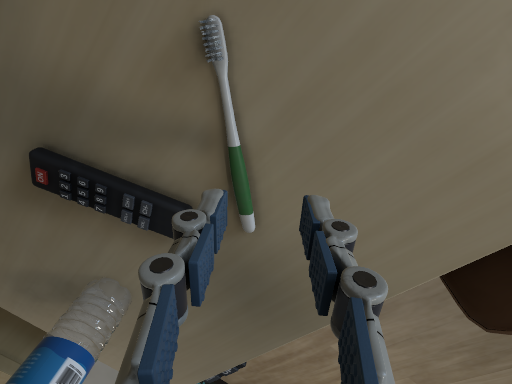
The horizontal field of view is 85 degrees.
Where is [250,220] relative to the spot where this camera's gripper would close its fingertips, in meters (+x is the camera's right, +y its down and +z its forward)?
(-0.009, 0.010, 0.134)

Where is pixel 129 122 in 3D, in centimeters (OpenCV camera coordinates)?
(-11.3, -6.2, 24.8)

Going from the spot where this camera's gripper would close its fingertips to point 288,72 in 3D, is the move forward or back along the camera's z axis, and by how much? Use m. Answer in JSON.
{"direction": "forward", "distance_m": 0.068}

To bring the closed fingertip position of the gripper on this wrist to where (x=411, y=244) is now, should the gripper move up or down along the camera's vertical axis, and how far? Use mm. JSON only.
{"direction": "down", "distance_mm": 33}

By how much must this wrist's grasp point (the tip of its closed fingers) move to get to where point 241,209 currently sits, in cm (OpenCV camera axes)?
(-1.8, -0.1, 12.8)

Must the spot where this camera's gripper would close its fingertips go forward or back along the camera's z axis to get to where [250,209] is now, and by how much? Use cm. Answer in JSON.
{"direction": "forward", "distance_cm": 12.8}

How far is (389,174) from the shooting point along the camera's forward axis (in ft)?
0.774

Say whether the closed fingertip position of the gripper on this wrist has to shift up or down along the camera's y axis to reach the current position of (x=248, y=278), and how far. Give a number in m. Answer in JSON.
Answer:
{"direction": "down", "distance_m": 0.085}

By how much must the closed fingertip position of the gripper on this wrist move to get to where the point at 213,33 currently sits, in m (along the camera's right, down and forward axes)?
(-0.034, -0.130, 0.058)

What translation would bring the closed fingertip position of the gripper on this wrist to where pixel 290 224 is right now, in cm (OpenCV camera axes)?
(3.1, 1.5, 14.1)

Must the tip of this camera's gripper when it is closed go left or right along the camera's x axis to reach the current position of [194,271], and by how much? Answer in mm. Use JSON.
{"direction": "left", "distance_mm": 25}

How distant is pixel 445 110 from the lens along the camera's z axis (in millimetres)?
204

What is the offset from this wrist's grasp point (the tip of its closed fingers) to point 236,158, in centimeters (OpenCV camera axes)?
(-2.0, -4.7, 10.1)

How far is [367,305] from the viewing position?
0.084m

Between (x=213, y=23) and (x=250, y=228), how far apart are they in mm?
177

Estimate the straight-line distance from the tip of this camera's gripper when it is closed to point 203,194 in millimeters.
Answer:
35

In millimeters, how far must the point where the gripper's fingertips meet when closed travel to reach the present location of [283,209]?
135

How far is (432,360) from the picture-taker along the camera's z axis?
5.580 ft
